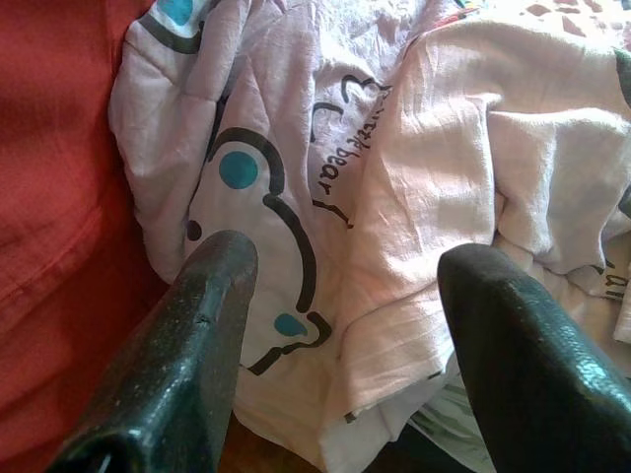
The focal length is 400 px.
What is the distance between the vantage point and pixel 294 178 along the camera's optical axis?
0.277 metres

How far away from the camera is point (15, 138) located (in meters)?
0.196

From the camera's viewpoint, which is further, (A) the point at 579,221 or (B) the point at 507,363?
(A) the point at 579,221

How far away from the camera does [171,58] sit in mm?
264

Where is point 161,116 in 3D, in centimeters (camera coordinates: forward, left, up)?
(27.0, 10.5, 8.1)

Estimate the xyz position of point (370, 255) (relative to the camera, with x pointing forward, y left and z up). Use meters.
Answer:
(0.207, -0.029, -0.011)

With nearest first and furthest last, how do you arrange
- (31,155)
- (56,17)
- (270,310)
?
(56,17)
(31,155)
(270,310)

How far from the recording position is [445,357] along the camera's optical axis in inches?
7.91

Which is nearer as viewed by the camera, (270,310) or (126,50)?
(126,50)

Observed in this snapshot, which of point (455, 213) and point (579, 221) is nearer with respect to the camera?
point (455, 213)

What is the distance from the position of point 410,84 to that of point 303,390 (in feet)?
0.835

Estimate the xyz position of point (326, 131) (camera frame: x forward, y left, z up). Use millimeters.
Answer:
(285, -8, 74)

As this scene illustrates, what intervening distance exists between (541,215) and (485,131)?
6.0 cm

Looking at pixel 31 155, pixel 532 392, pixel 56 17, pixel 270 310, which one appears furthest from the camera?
pixel 270 310

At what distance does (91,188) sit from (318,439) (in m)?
0.219

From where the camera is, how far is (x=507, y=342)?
68mm

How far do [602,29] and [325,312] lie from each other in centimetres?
35.0

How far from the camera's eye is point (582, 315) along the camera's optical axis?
0.260 meters

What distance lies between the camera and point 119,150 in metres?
0.281

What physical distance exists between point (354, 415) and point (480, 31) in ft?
0.725

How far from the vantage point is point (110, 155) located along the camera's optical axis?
0.282m

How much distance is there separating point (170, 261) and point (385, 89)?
233 millimetres

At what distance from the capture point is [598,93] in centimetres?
22.6
